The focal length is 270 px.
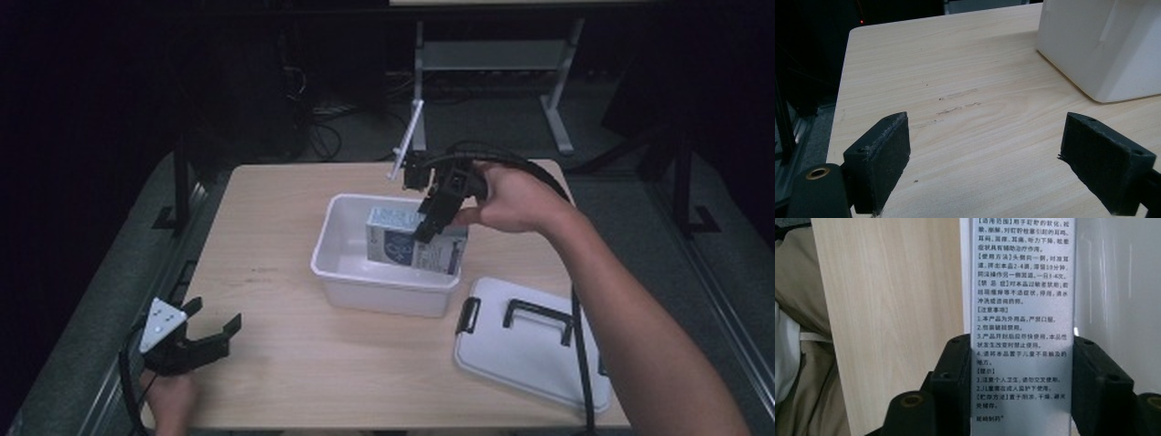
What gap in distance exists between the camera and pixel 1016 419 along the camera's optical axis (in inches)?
3.52

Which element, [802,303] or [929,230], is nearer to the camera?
[929,230]

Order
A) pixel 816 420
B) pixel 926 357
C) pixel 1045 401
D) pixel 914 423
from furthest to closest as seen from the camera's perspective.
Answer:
pixel 816 420
pixel 926 357
pixel 1045 401
pixel 914 423

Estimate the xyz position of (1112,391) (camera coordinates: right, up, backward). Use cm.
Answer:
(3.8, -1.7, -6.8)

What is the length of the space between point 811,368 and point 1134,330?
1.458 ft

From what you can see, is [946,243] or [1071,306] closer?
[1071,306]

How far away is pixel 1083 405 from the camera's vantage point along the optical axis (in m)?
0.08

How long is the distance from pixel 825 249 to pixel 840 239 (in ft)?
0.07

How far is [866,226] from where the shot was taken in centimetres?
34.9

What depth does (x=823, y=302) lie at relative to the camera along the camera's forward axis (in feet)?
1.45

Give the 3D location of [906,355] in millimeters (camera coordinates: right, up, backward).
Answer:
(-75, -36, -341)

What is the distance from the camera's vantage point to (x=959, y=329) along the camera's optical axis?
13.29 inches

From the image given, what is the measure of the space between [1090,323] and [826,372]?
0.40 meters

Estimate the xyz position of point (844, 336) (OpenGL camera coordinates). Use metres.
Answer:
(-0.151, -0.013, -0.346)

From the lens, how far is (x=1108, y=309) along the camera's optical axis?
326mm

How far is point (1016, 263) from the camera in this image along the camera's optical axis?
9.0 centimetres

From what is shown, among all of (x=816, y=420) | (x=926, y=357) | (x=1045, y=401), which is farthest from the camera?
(x=816, y=420)

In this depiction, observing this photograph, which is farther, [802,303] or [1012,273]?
[802,303]

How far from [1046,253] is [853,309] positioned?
0.31m

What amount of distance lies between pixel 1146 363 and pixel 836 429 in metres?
0.43

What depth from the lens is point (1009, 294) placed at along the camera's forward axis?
0.297 feet

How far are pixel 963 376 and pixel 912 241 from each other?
299 millimetres

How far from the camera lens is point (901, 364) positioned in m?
0.34
